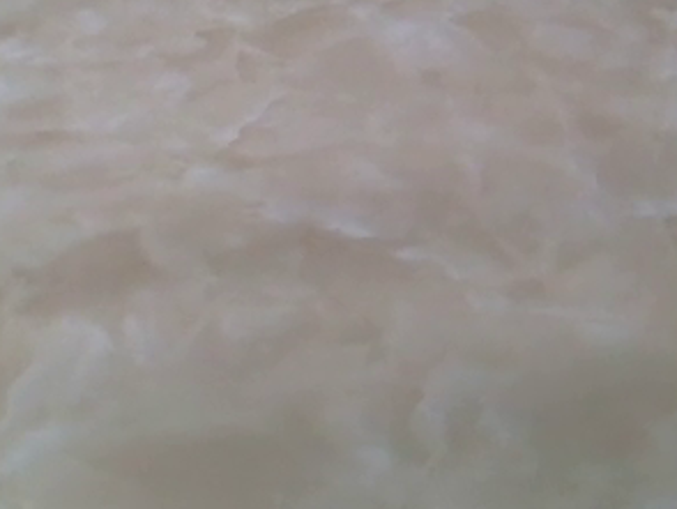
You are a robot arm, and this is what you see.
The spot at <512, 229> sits 25 centimeters from the camera.
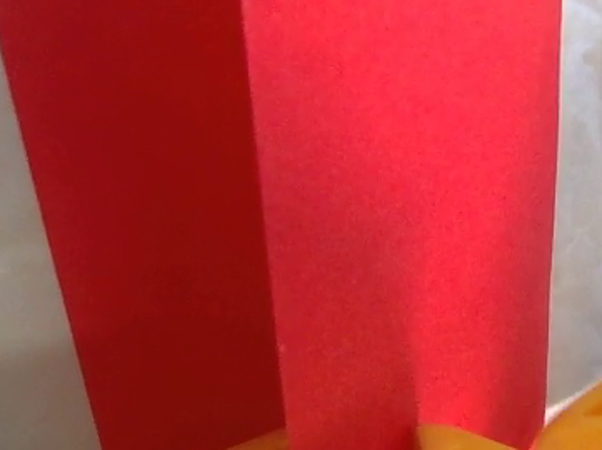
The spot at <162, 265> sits 7 centimeters from the camera.
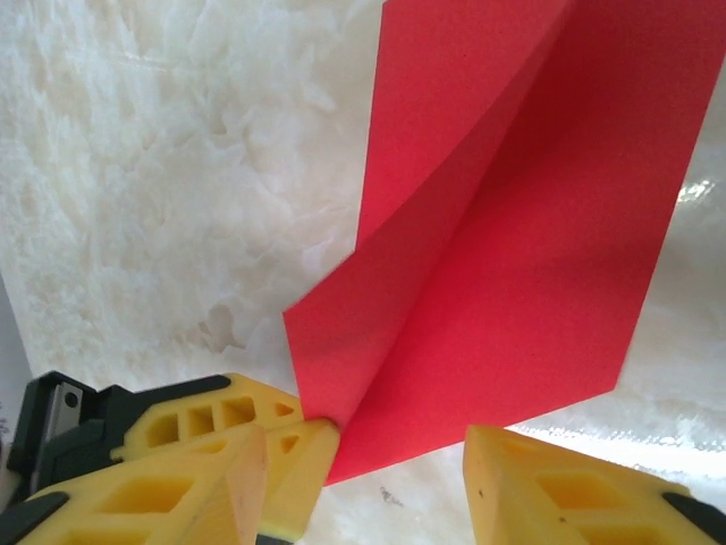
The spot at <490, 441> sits 8 centimeters from the camera.
